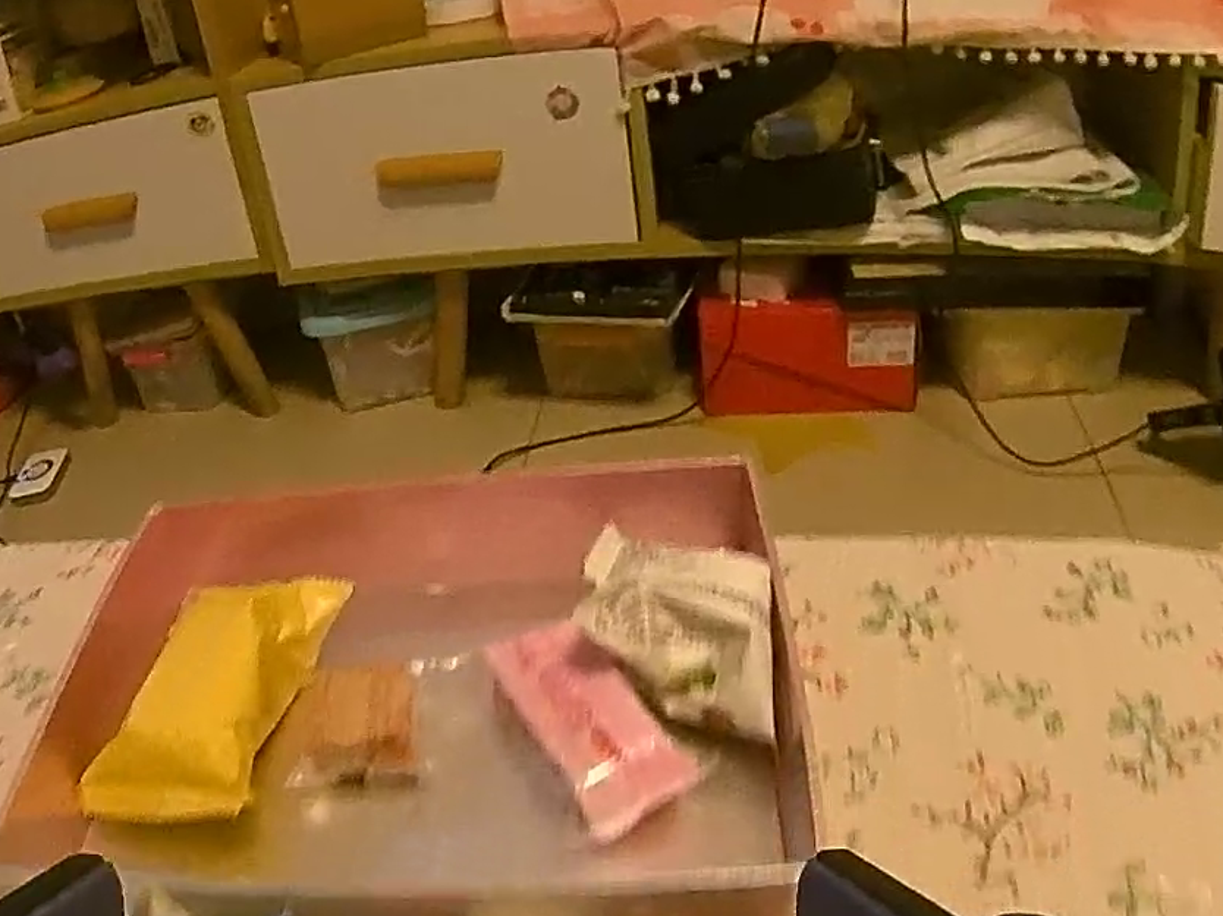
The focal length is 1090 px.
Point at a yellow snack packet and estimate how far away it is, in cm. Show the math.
Position in the image: (244, 648)
Edges: (153, 666), (274, 725)
Size in pixels = sqrt((274 - 153)**2 + (725 - 666)**2) = 135 px
Physical size ~ 4.9 cm
Distance = focal length * physical size / size in pixels = 1090 * 4.9 / 135 = 39.6 cm
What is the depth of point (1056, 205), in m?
0.852
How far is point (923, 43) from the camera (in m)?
0.804
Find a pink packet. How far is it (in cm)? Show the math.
Position in the image: (569, 695)
Edges: (543, 748), (636, 690)
Size in pixels = sqrt((636 - 543)**2 + (748 - 690)**2) = 110 px
Physical size ~ 3.5 cm
Distance = focal length * physical size / size in pixels = 1090 * 3.5 / 110 = 34.7 cm
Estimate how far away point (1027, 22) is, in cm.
77.2
